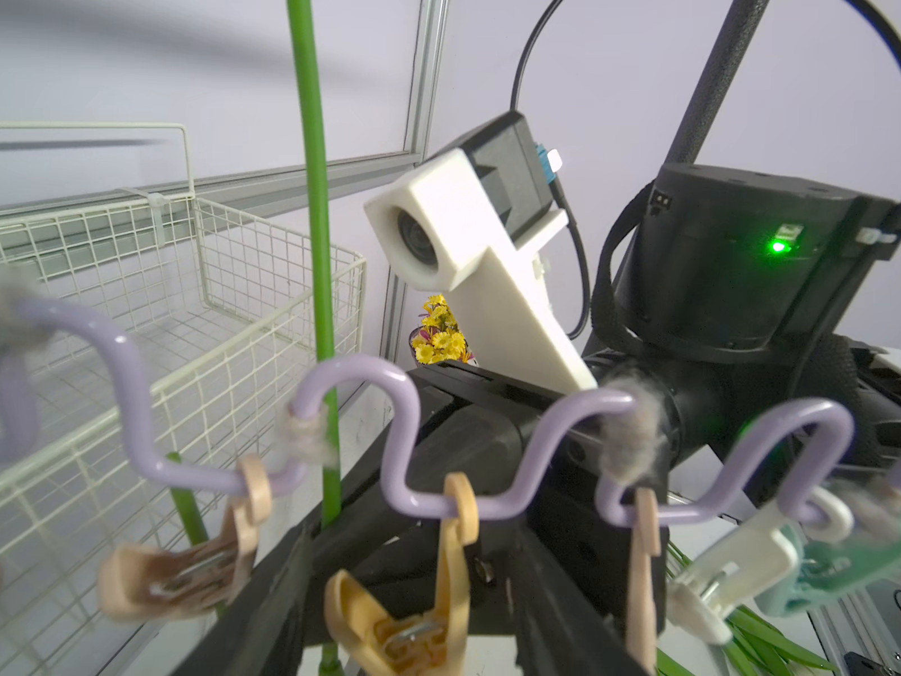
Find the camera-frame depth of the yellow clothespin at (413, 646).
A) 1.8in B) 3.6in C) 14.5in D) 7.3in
B
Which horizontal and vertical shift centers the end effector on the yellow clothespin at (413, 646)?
0.0in left, 0.7in down
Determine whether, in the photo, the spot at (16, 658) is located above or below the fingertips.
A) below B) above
A
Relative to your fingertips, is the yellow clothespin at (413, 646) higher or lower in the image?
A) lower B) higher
A
